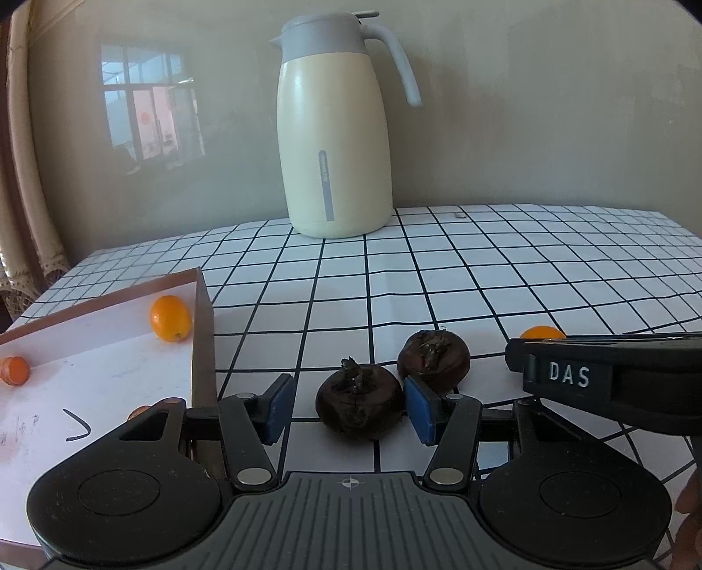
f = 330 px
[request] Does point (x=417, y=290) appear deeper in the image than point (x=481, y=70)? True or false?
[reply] False.
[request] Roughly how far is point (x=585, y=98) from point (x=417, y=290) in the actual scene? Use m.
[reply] Around 0.462 m.
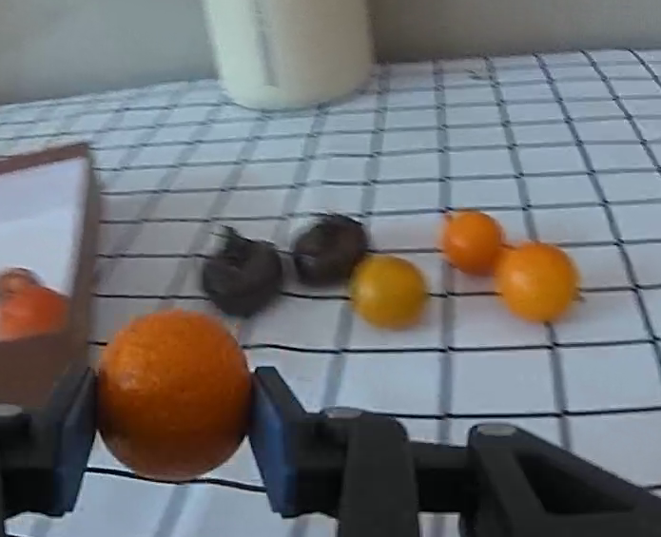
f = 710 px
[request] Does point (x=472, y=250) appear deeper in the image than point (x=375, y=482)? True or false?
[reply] True.
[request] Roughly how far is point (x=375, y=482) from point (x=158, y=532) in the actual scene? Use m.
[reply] Around 0.176 m.
